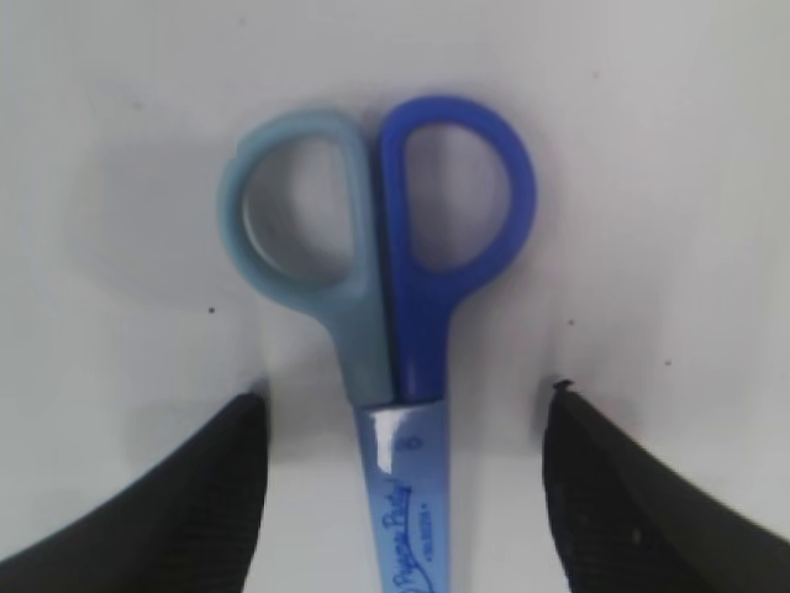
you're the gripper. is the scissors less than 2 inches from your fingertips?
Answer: Yep.
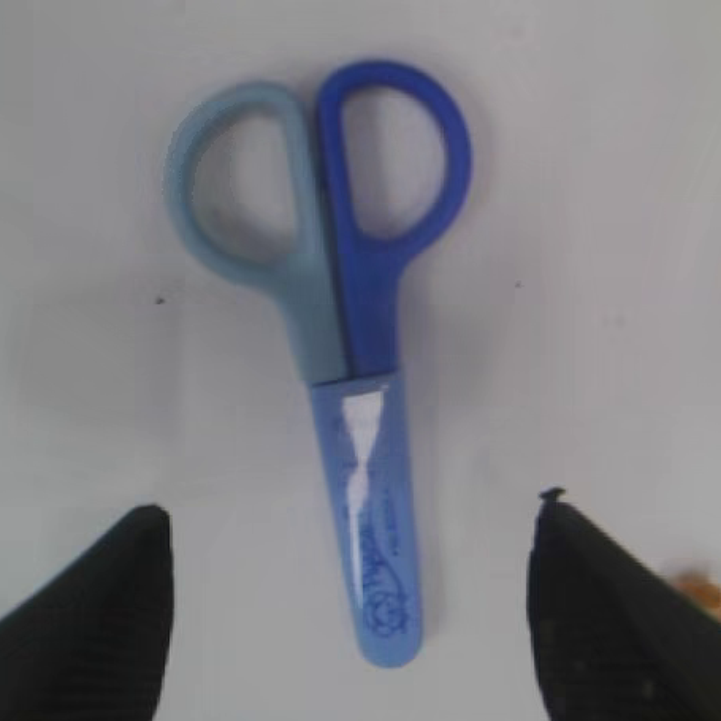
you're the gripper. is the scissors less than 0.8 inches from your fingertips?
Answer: Nope.
